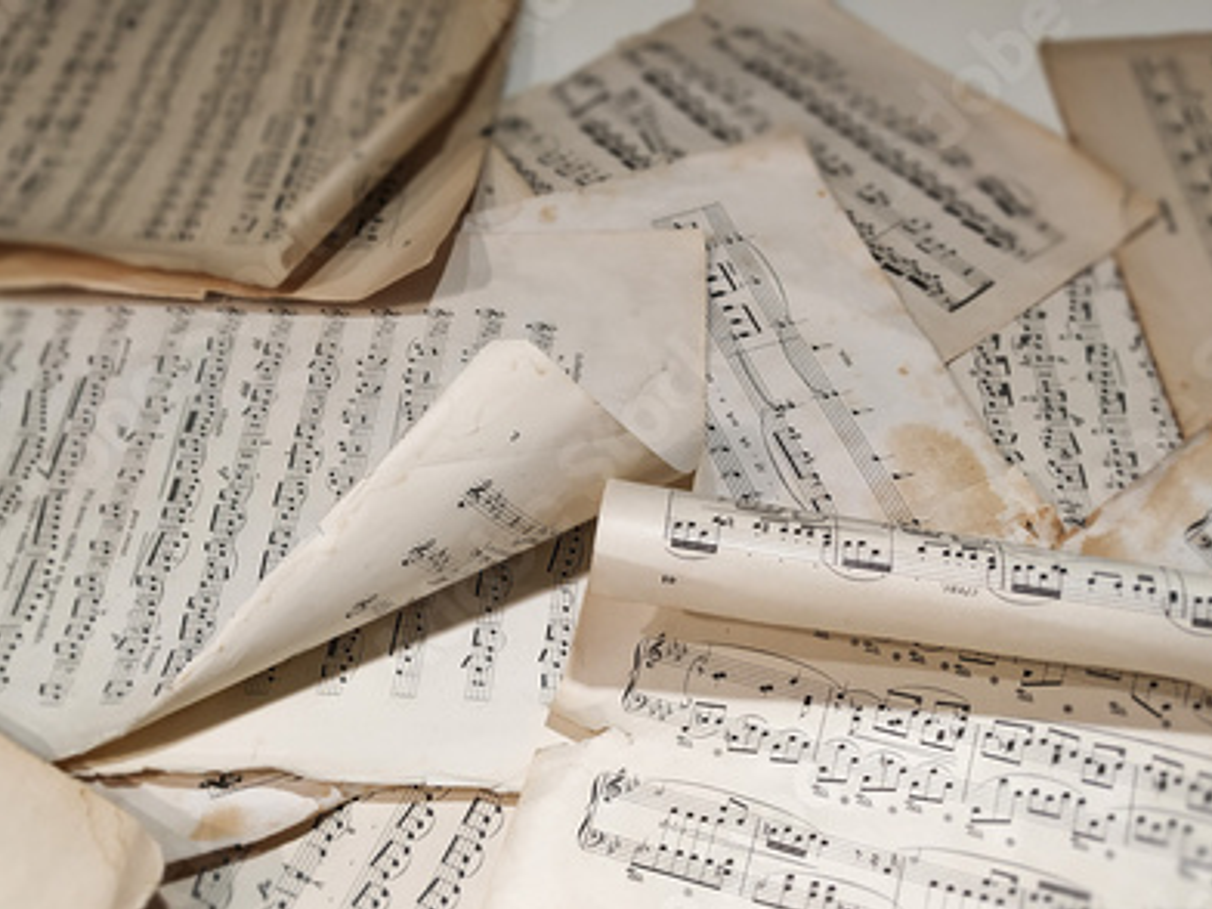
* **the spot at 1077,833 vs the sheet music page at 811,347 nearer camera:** spot at 1077,833
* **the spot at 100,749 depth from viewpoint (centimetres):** 55.6
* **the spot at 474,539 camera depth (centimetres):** 55.4
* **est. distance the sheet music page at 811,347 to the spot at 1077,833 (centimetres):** 16.2
